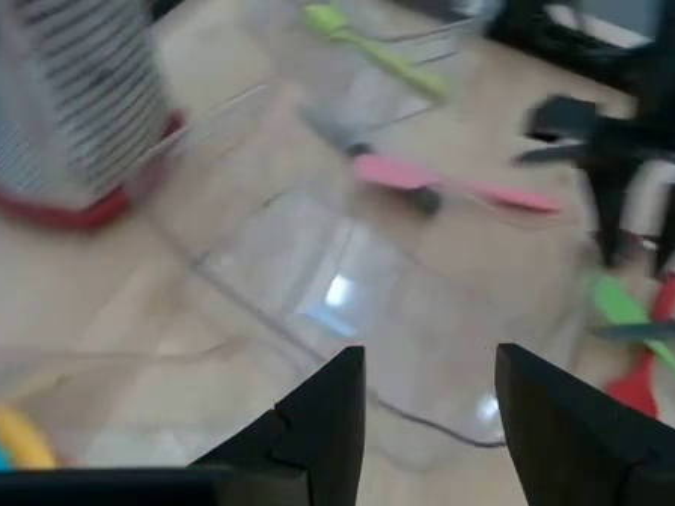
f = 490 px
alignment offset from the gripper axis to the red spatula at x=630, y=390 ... right: 173 mm; down: 147 mm
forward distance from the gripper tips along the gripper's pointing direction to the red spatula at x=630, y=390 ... 214 mm
